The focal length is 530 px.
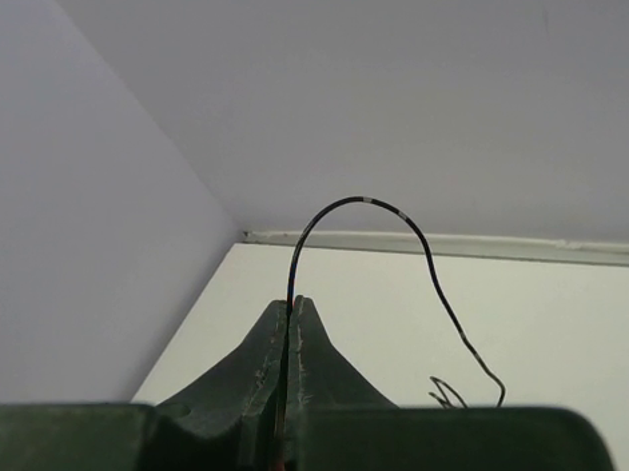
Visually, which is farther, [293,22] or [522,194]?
[522,194]

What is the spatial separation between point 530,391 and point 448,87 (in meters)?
0.359

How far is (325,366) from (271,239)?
92.7cm

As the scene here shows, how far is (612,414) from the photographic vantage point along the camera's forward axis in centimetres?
54.2

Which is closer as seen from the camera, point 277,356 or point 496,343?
point 277,356

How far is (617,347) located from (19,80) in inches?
32.48

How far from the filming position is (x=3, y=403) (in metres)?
0.735

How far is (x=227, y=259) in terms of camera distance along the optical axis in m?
1.029

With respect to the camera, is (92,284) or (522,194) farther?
(92,284)

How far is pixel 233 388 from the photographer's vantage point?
0.083m

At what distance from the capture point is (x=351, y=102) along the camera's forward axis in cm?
68.2

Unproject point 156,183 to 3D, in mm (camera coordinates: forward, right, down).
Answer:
(904, -270, -89)

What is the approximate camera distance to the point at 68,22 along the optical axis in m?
0.760

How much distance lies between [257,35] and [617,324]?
1.812 feet

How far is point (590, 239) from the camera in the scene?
698 millimetres

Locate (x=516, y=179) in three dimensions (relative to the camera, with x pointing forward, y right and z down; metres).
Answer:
(0.672, 0.257, -0.071)

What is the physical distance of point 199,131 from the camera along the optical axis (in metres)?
0.868
